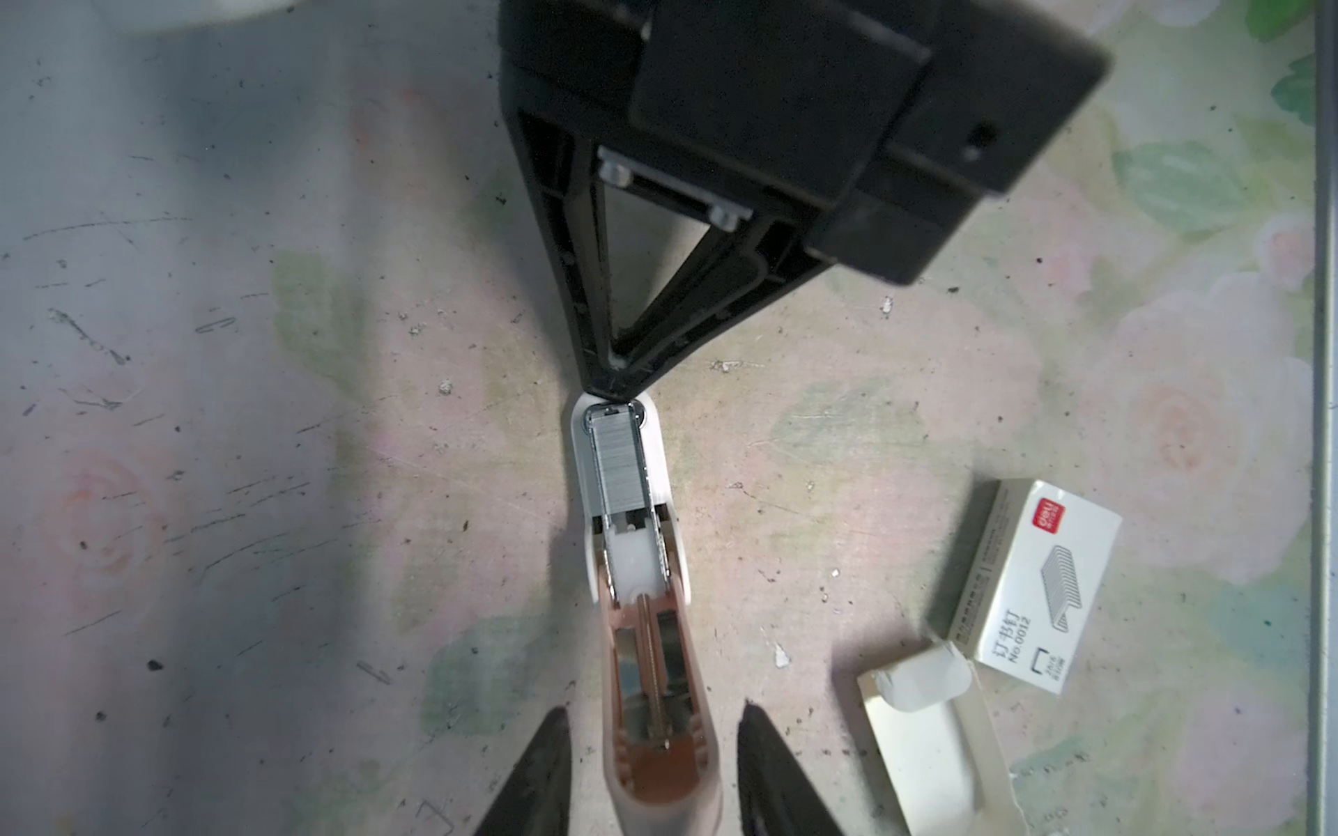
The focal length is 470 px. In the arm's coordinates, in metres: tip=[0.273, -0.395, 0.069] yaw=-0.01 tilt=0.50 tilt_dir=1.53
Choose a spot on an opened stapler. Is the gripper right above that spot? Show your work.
Opened stapler: pixel (636, 572)
Spot straight below the gripper: (644, 681)
Offset right in the image ≈ -0.002 m
Offset up in the image ≈ 0.021 m
Image right, in the arm's axes = (cos(yaw), sin(yaw)) = (cos(-0.01), sin(-0.01)) = (1.000, -0.010)
Image up, in the arm's axes = (-sin(yaw), cos(yaw)) = (0.010, 1.000)
Move = offset right * image right + offset up * image up = -0.002 * (1.000, -0.010) + 0.021 * (0.010, 1.000) = (-0.002, 0.021) m
Goal = tip + move = (0.273, -0.395) + (-0.002, 0.021) = (0.271, -0.374) m
Length of the move = sqrt((-0.002)^2 + 0.021^2) = 0.021 m
Lined up (within 0.02 m)? 0.021 >= 0.02, so no
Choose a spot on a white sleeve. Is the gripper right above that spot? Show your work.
White sleeve: pixel (1035, 579)
Spot straight below the gripper: (644, 681)
Offset right in the image ≈ 0.117 m
Offset up in the image ≈ 0.017 m
Image right, in the arm's axes = (cos(yaw), sin(yaw)) = (cos(-0.01), sin(-0.01)) = (1.000, -0.010)
Image up, in the arm's axes = (-sin(yaw), cos(yaw)) = (0.010, 1.000)
Move = offset right * image right + offset up * image up = 0.117 * (1.000, -0.010) + 0.017 * (0.010, 1.000) = (0.117, 0.016) m
Goal = tip + move = (0.273, -0.395) + (0.117, 0.016) = (0.390, -0.379) m
Length of the move = sqrt(0.117^2 + 0.016^2) = 0.118 m
Lined up (within 0.02 m)? 0.118 >= 0.02, so no
